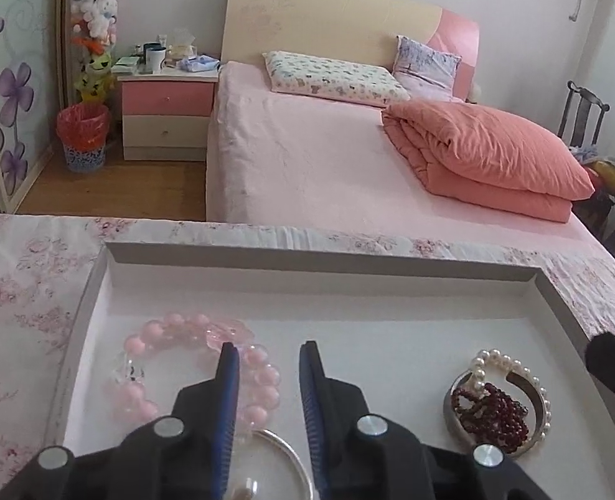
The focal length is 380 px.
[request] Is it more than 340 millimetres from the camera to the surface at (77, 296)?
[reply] no
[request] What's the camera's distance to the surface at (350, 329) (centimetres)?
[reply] 22.5 centimetres
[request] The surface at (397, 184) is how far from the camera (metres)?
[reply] 1.095 metres
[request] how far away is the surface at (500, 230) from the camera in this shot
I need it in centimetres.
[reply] 104.0 centimetres
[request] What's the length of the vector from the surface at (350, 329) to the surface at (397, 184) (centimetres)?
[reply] 93.4 centimetres
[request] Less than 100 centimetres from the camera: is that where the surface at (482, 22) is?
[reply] no
